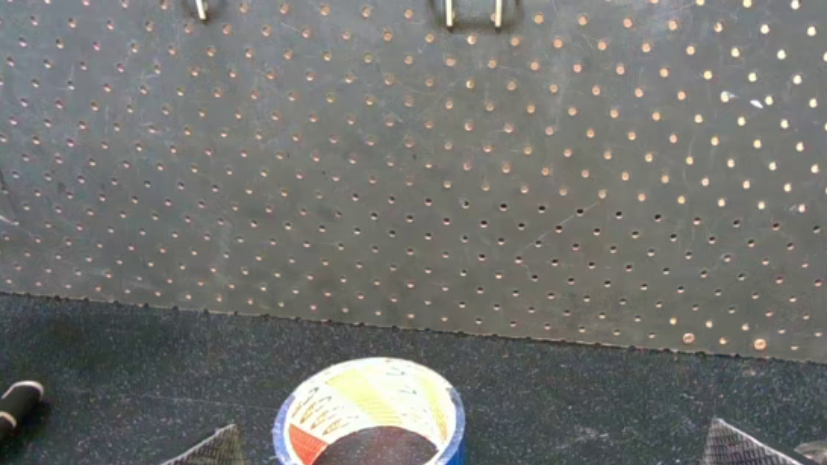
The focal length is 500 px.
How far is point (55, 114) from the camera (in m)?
0.34
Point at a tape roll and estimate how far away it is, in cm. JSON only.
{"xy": [374, 393], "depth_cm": 27.7}
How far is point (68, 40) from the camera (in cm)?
31.9
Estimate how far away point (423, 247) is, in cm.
35.4
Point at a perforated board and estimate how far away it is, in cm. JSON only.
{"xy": [644, 173], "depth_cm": 31.4}
